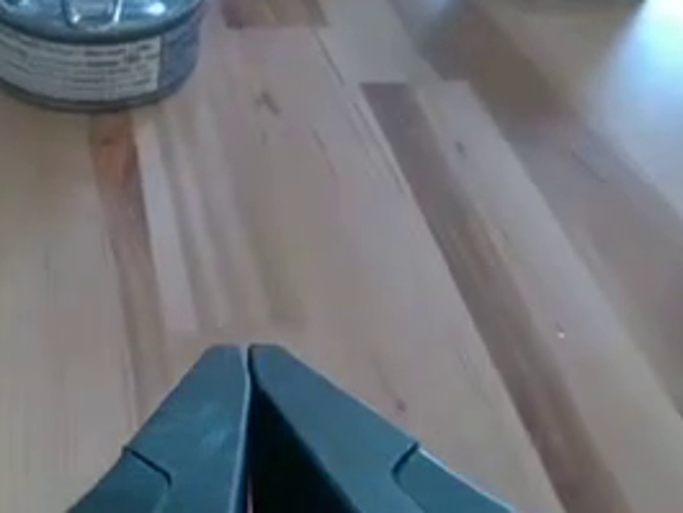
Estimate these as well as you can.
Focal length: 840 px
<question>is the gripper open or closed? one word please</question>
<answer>closed</answer>
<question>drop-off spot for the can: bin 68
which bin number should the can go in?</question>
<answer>the can should go in bin 68.</answer>
<question>Find the distance between the printed side label at pixel (x=73, y=68) and the surface at (x=354, y=6). Report lengths in mm. Number only.</question>
<answer>139</answer>
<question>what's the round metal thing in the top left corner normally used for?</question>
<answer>holding preserved food</answer>
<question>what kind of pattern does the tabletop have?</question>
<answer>wood grain in light and dark strips</answer>
<question>At what distance from the camera does the surface at (x=76, y=375) appear, in mm? Number only.</question>
<answer>205</answer>
